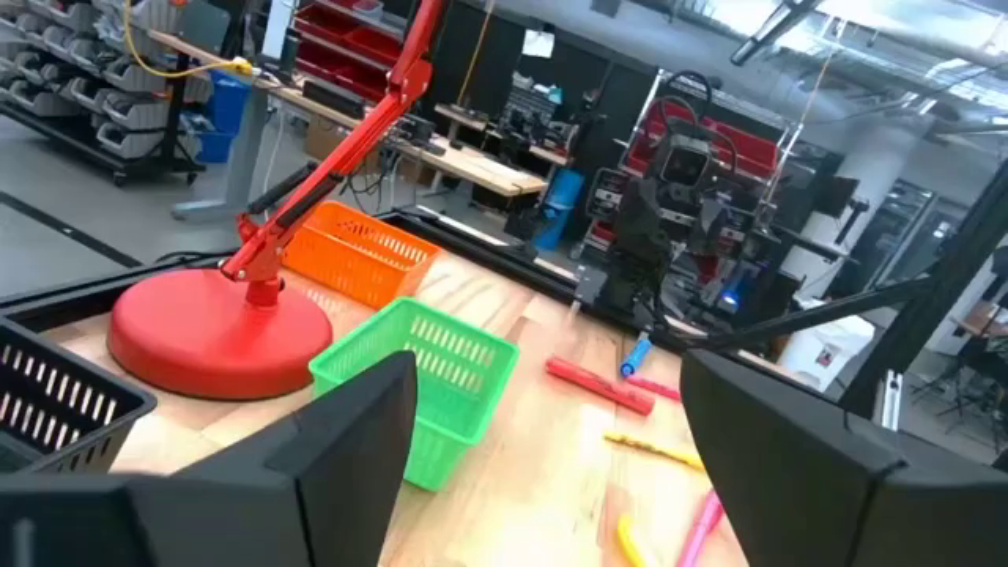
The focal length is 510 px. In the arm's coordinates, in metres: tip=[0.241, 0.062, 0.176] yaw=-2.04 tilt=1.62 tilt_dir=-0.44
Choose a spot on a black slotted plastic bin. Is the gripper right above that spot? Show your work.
Black slotted plastic bin: at (71, 408)
Spot straight below the gripper: below the picture
Gap right in the picture ≈ -0.181 m
Gap up in the picture ≈ 0.120 m
Picture right, in the arm's axes = (cos(yaw), sin(yaw)) = (cos(-2.04), sin(-2.04)) = (-0.452, -0.892)
Picture up, in the arm's axes = (-sin(yaw), cos(yaw)) = (0.892, -0.452)
Move = gap right × picture right + gap up × picture up = -0.181 × (-0.452, -0.892) + 0.120 × (0.892, -0.452) = (0.189, 0.107) m
Target = tip + move = (0.241, 0.062) + (0.189, 0.107) = (0.430, 0.169) m
Length of the move = √(0.189² + 0.107²) = 0.217 m
Lined up (within 0.02 m)? 0.217 ≥ 0.02, so no
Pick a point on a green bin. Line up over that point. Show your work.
Green bin: at (466, 359)
Spot straight below the gripper: below the picture
Gap right in the picture ≈ 0.006 m
Gap up in the picture ≈ 0.304 m
Picture right, in the arm's axes = (cos(yaw), sin(yaw)) = (cos(-2.04), sin(-2.04)) = (-0.452, -0.892)
Picture up, in the arm's axes = (-sin(yaw), cos(yaw)) = (0.892, -0.452)
Move = gap right × picture right + gap up × picture up = 0.006 × (-0.452, -0.892) + 0.304 × (0.892, -0.452) = (0.268, -0.143) m
Target = tip + move = (0.241, 0.062) + (0.268, -0.143) = (0.509, -0.081) m
Length of the move = √(0.268² + (-0.143)²) = 0.304 m
Already lined up (within 0.02 m)? 0.304 ≥ 0.02, so no
